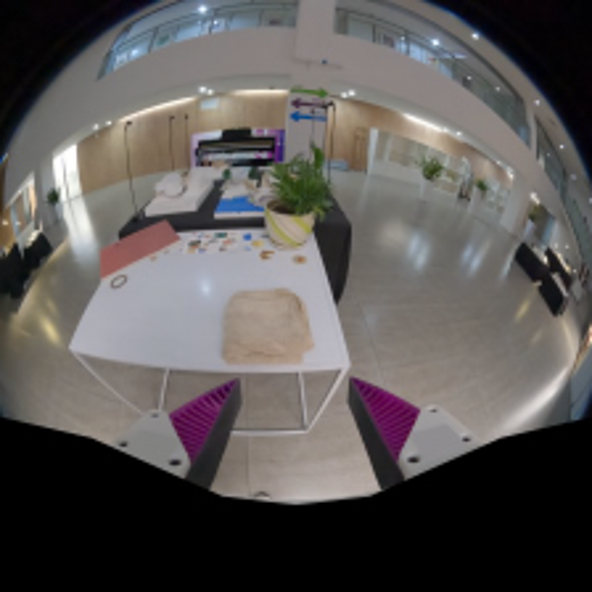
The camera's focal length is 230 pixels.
depth from camera for the surface at 133,173
(A) 1606 cm
(B) 839 cm
(C) 439 cm
C
Find the real distance, not the image one, between the surface at 133,173 and the surface at 474,244.
(A) 189 cm
(B) 497 cm
(C) 806 cm
(D) 306 cm
C
In three-dimensional space, how far apart are the surface at 477,204 and the surface at 233,336?
(A) 392 cm
(B) 1118 cm
(C) 1888 cm
(D) 662 cm
D
Distance from the surface at 474,392 to the surface at 157,321?
(A) 109 cm
(B) 195 cm
(C) 34 cm
(D) 61 cm
B
Less than 40 cm between the lens and the surface at 270,239?
(A) No
(B) Yes
A
